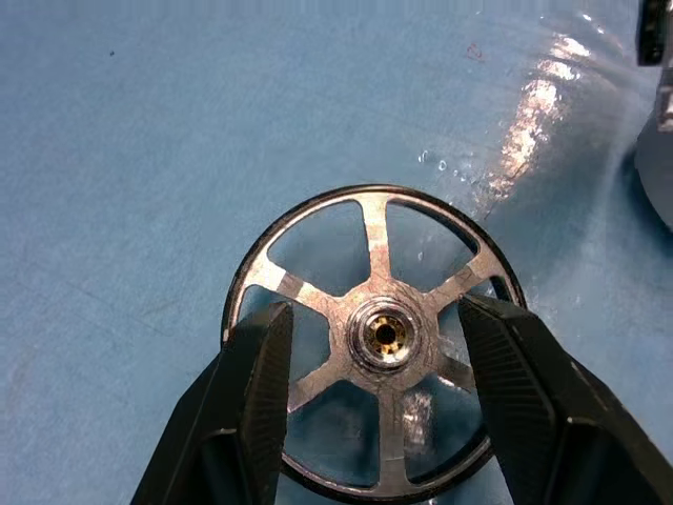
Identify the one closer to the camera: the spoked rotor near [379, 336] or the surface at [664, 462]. The surface at [664, 462].
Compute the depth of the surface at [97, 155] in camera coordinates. Approx. 7.4 in.
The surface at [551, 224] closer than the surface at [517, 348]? No.
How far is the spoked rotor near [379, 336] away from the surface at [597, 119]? Approx. 5.8 in.
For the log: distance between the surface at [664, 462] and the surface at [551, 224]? Approx. 4.4 in.
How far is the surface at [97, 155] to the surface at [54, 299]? Approx. 2.7 in.
